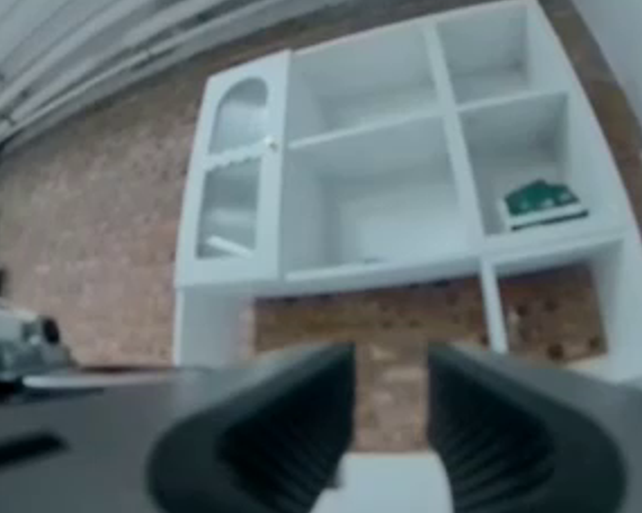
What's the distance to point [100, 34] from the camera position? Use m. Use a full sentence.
The depth of point [100, 34] is 1.612 m.

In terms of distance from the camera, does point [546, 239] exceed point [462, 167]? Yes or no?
no

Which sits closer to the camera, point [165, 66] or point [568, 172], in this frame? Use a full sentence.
Comparing point [165, 66] and point [568, 172], the smaller distance from the camera belongs to point [568, 172].

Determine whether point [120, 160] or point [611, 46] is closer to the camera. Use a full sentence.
Of point [120, 160] and point [611, 46], nearest the camera position is point [611, 46].

